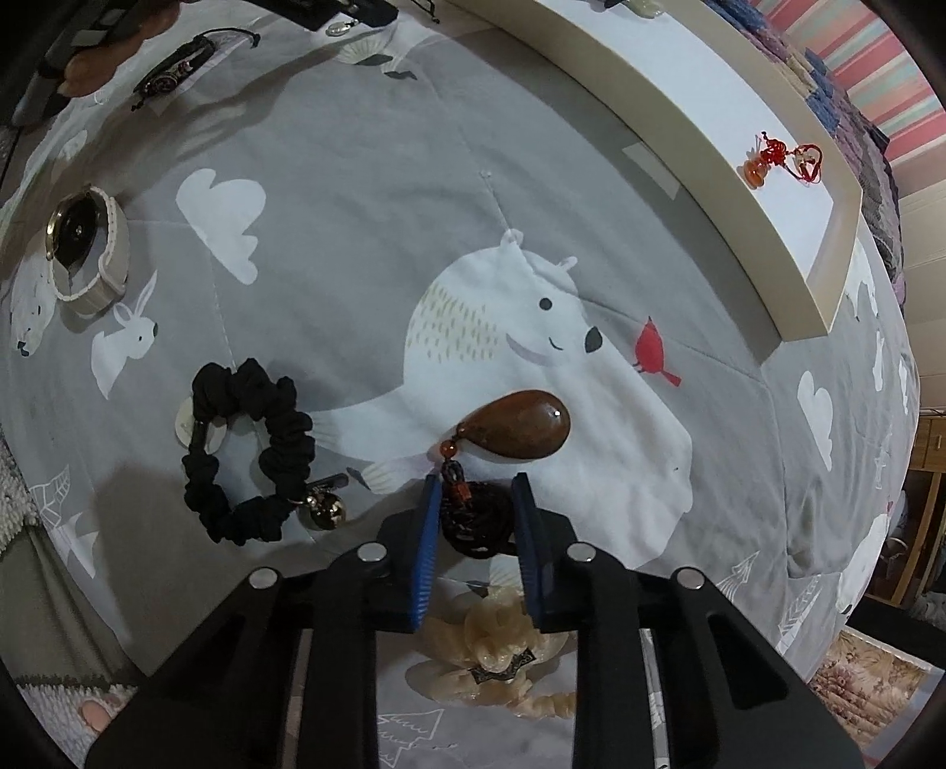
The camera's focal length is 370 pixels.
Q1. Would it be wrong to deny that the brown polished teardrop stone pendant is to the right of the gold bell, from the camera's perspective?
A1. yes

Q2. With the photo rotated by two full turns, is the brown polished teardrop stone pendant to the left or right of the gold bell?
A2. right

